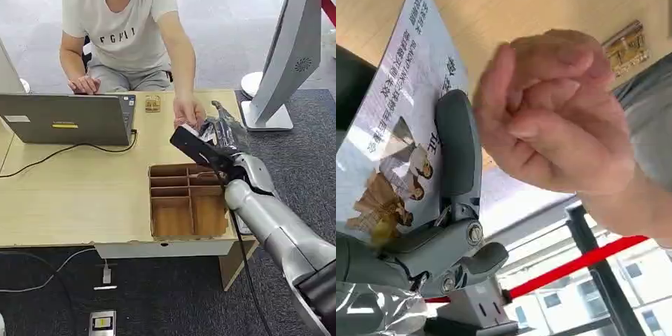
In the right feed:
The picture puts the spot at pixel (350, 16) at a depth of 29.2 cm.
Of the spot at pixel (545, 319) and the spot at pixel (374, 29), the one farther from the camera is the spot at pixel (545, 319).
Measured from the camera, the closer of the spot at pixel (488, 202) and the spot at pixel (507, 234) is the spot at pixel (488, 202).
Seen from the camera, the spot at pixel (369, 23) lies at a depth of 30.6 cm.
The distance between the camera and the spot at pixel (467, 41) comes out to 37.2 cm.
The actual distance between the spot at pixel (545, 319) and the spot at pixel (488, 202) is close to 173.0 cm.
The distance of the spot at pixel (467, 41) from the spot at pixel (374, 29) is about 10.8 cm.
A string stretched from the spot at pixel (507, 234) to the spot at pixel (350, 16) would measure 353.2 cm.
